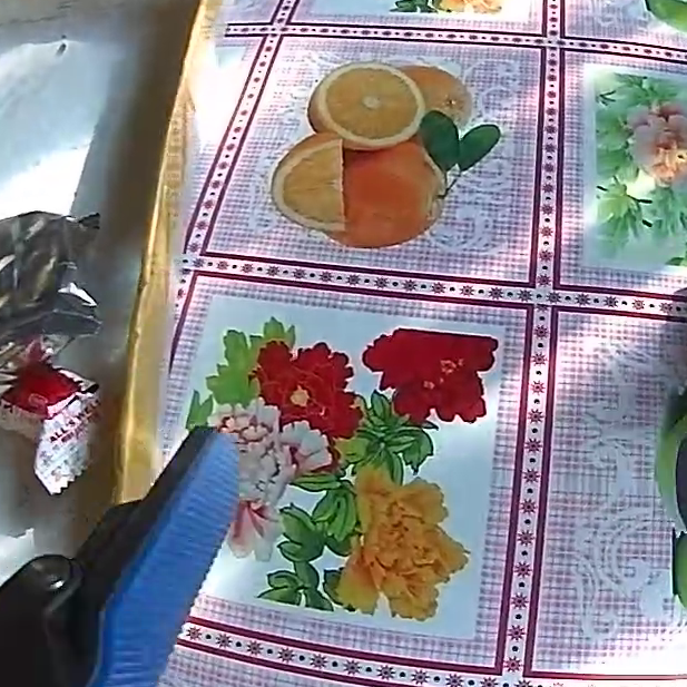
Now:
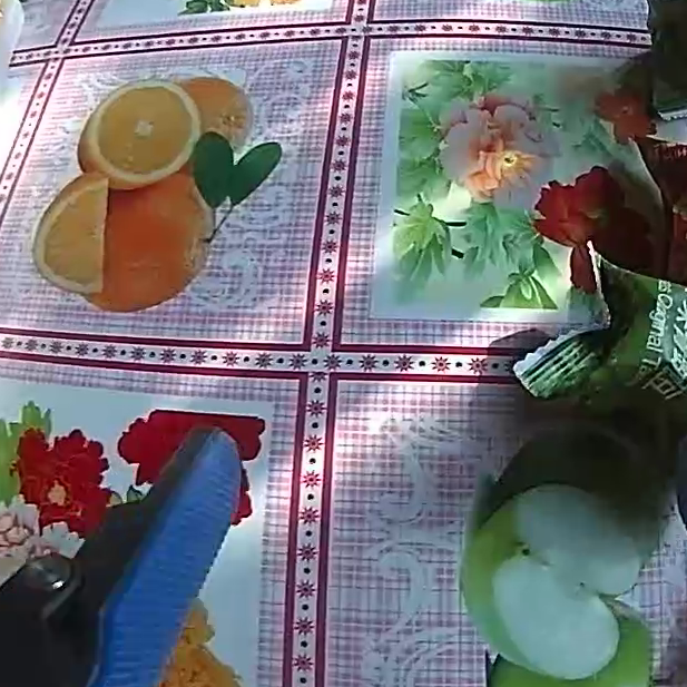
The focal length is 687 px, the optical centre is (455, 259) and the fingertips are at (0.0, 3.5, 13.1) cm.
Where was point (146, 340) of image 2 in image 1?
[389, 272]
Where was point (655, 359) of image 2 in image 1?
out of view
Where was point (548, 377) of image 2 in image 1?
out of view
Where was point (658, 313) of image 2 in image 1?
out of view
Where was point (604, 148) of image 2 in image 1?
out of view
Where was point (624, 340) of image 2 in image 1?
out of view
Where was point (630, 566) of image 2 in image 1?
out of view
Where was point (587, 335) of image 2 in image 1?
out of view
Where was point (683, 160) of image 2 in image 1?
out of view
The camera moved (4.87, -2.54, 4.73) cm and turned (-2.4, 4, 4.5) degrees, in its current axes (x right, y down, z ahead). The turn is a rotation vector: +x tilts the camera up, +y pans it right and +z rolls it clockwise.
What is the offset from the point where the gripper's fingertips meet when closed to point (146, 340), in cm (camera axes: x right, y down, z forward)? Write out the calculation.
In image 1: (389, 272)
Lens distortion: too large to triangulate
Depth ≈ 17.7 cm
Right of the camera ≈ -8.6 cm
Down from the camera ≈ 2.3 cm
Offset = (right, down, depth) - fingertips = (-8.6, 2.3, 17.7) - (0.0, 3.5, 13.1) = (-8.6, -1.2, 4.6) cm
Between the fingers? no
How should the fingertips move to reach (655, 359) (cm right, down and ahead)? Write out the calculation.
In image 1: out of view, so can't triangulate
Depth ≈ 14.2 cm
Right of the camera ≈ 4.3 cm
Down from the camera ≈ 2.1 cm
Offset = (right, down, depth) - fingertips = (4.3, 2.1, 14.2) - (0.0, 3.5, 13.1) = (4.3, -1.4, 1.1) cm
Between the fingers? maybe
